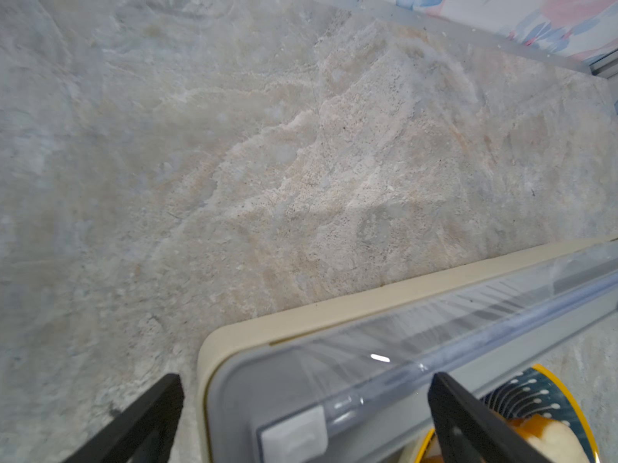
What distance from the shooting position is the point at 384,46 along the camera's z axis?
8.72 inches

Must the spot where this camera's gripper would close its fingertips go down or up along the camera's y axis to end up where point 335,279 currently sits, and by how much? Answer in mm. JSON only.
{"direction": "up", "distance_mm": 23}

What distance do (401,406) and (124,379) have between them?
119 mm

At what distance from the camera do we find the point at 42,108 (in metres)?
0.119

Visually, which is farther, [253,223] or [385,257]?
[385,257]

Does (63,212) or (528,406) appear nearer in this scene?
(63,212)

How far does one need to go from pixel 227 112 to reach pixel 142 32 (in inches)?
2.23

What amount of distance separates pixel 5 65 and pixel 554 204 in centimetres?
45.6

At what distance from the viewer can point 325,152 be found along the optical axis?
0.587 ft

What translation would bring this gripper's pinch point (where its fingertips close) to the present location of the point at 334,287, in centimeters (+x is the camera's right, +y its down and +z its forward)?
(1.7, -1.8, 7.1)

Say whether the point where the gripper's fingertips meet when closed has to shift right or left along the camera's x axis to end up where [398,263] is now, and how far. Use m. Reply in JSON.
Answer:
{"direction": "right", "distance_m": 0.065}

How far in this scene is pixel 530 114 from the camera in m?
0.309

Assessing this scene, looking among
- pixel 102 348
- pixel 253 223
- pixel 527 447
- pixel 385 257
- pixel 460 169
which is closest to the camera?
pixel 527 447

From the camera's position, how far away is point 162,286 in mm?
127

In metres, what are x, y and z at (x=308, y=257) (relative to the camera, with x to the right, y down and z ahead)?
(0.000, 0.015, 0.161)

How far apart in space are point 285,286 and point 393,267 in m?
0.083

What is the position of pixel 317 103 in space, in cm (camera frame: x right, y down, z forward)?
(0.6, -8.4, 18.3)

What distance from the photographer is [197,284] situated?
0.133 m

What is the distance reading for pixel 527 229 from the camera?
10.48 inches

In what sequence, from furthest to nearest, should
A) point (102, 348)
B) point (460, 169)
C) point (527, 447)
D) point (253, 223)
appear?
point (460, 169) > point (253, 223) > point (102, 348) > point (527, 447)

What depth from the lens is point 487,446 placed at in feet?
0.213

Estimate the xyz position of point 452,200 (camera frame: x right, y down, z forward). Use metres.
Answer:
(0.125, -0.025, 0.226)

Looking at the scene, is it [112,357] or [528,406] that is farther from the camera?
[528,406]

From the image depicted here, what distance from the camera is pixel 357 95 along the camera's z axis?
20.0cm

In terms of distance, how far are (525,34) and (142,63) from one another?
0.470 meters

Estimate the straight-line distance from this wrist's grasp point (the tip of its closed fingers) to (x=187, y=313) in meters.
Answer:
0.071

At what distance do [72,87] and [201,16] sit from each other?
82 millimetres
